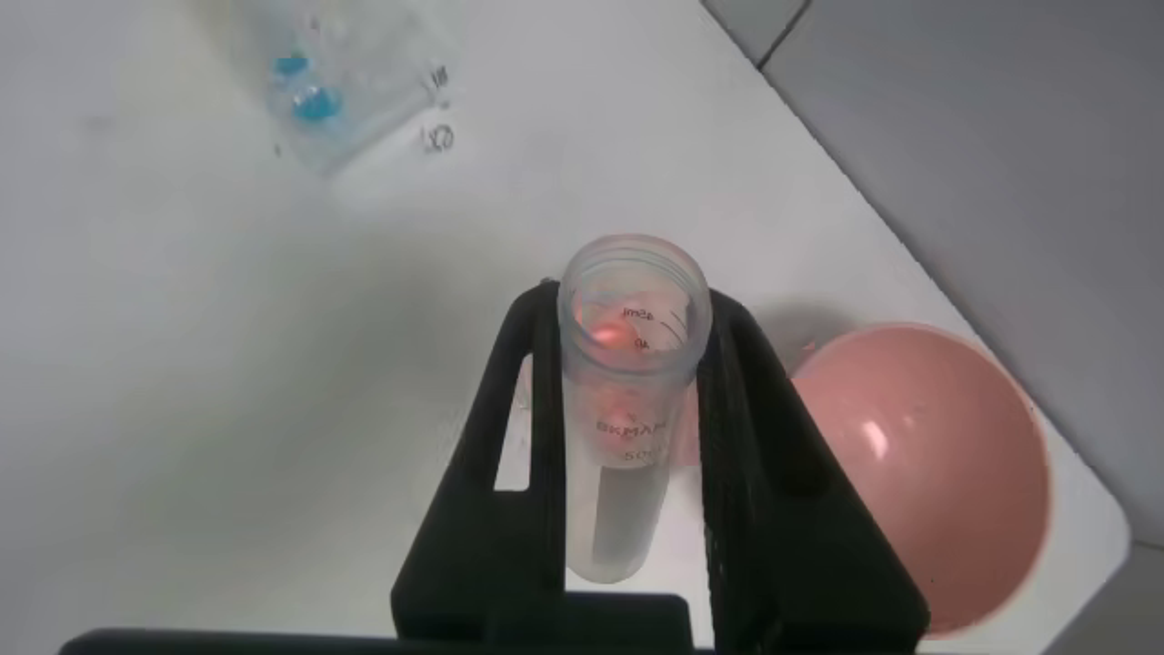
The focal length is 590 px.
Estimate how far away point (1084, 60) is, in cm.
23.2
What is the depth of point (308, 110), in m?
0.332
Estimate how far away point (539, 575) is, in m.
0.068
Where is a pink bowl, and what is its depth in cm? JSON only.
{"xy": [919, 408], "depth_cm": 32.5}
